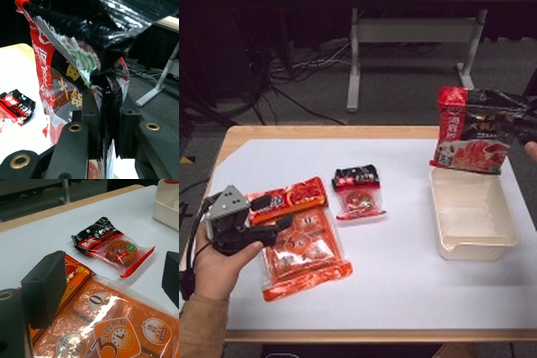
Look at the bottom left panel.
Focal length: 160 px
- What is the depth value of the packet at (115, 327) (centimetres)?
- roughly 19.9 cm
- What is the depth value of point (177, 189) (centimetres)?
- roughly 43.0 cm
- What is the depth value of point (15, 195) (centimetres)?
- roughly 195.6 cm
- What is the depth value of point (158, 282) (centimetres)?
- roughly 27.6 cm
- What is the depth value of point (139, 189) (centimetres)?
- roughly 58.6 cm
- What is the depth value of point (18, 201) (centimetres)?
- roughly 195.9 cm
